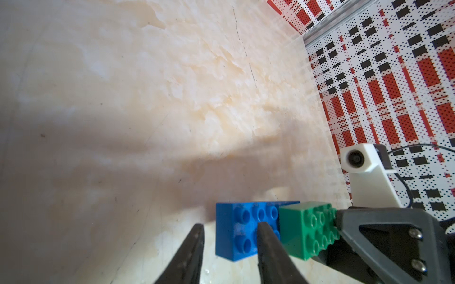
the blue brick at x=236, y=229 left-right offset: Right by 4mm
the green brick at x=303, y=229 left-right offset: Right by 52mm
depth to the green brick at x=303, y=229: 114mm
